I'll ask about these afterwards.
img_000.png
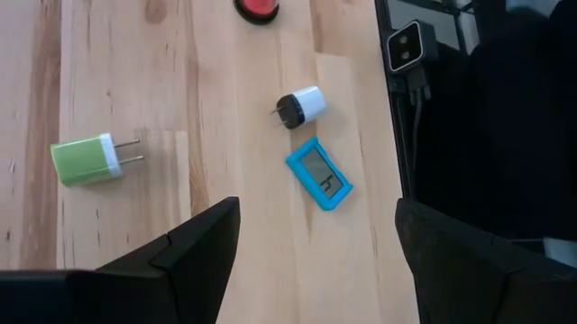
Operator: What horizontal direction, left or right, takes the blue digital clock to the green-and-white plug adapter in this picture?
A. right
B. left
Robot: B
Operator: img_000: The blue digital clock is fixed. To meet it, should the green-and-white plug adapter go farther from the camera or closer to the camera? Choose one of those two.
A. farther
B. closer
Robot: A
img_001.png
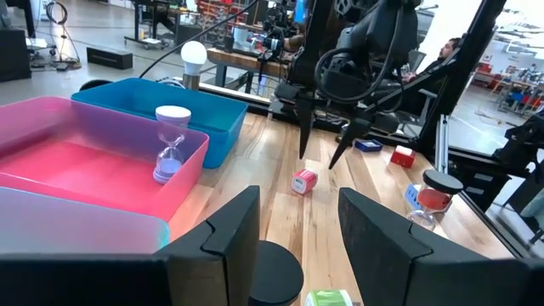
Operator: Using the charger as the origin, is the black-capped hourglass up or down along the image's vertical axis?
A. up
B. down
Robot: B
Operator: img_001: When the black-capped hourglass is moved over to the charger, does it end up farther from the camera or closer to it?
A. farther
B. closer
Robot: A
